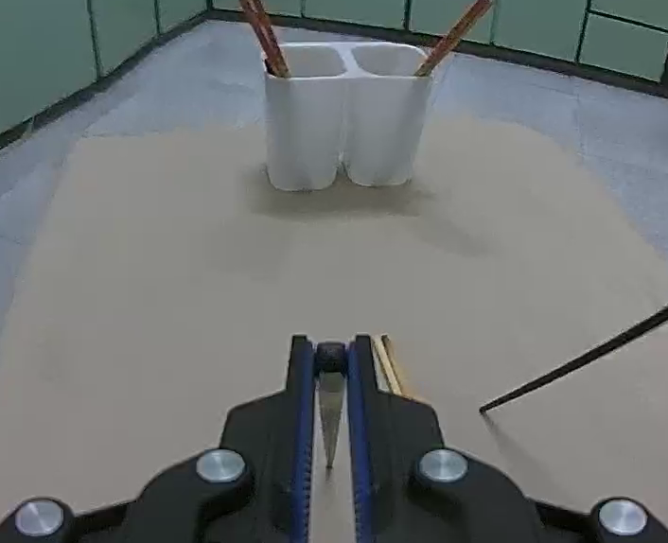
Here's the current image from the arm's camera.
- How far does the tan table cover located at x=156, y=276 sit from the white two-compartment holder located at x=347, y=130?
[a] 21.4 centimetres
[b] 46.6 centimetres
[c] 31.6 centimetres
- a
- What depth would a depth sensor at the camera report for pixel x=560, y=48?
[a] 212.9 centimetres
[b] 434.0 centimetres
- a
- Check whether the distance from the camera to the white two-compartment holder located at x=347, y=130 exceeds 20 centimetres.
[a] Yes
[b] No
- a
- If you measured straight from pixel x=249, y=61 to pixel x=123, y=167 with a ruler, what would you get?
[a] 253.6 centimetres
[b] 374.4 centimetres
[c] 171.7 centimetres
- c
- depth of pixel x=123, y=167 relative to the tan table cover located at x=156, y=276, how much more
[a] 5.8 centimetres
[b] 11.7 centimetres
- b
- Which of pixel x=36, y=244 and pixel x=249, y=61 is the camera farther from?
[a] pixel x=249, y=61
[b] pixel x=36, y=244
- a
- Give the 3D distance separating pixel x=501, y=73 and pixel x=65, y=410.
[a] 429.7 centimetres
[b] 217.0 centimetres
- b
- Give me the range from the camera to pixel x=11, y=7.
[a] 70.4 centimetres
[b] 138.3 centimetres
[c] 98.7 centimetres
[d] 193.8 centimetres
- b
